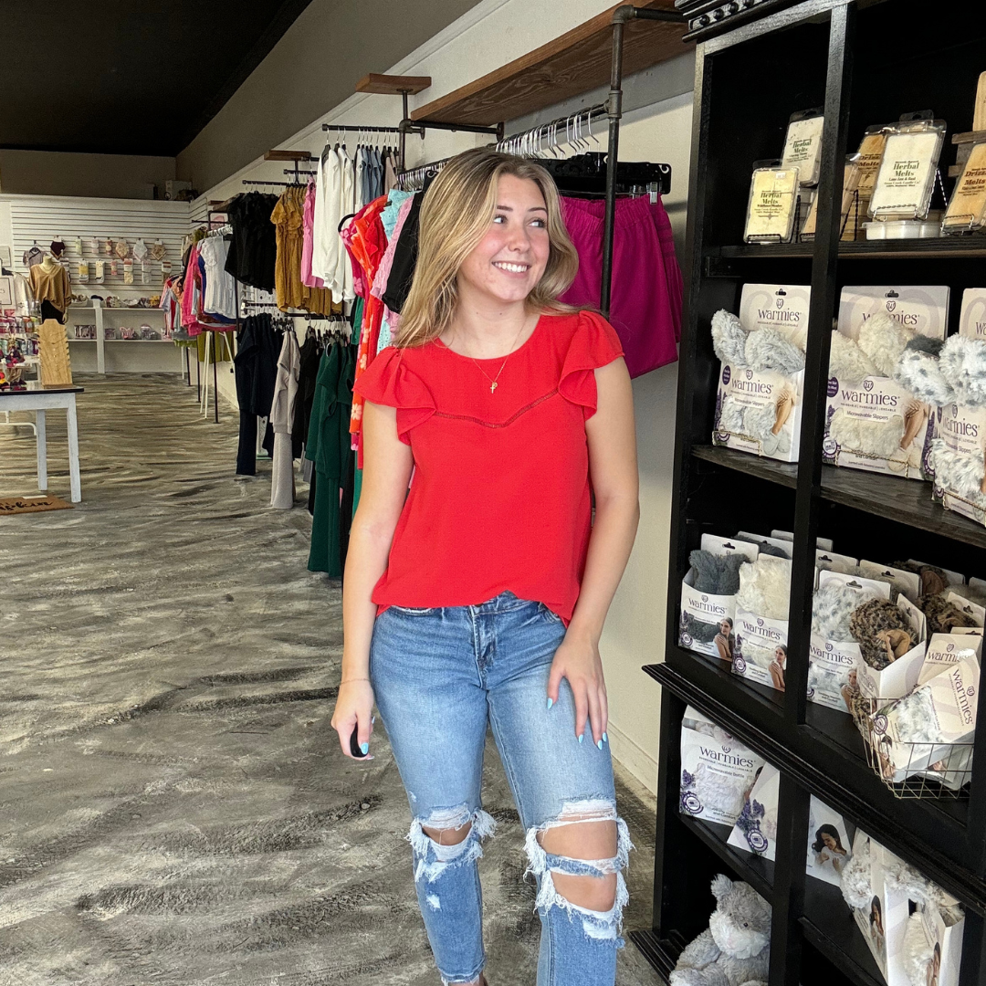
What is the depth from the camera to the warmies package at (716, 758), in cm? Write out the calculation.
Opposite edges: (696, 710), (696, 817)
Physical size across the view ≈ 22.0 cm
Size in pixels = 817 - 710 = 107 px
Focal length ≈ 1030 px
Depth = focal length × physical size / size in pixels = 1030 × 22.0 / 107 = 211.8 cm
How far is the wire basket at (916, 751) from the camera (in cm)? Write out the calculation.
Opposite edges: (859, 729), (973, 730)
Physical size across the view ≈ 17.2 cm
Size in pixels = √((973 - 859)² + (730 - 729)²) = 114 px
Depth = focal length × physical size / size in pixels = 1030 × 17.2 / 114 = 155.4 cm
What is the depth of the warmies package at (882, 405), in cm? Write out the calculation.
Opposite edges: (896, 285), (867, 470)
Physical size across the view ≈ 31.6 cm
Size in pixels = √((896 - 867)² + (470 - 285)²) = 187 px
Depth = focal length × physical size / size in pixels = 1030 × 31.6 / 187 = 174.1 cm
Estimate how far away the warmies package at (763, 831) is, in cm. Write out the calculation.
Opposite edges: (742, 809), (850, 852)
Physical size across the view ≈ 22.1 cm
Size in pixels = √((850 - 742)² + (852 - 809)²) = 116 px
Depth = focal length × physical size / size in pixels = 1030 × 22.1 / 116 = 196.2 cm
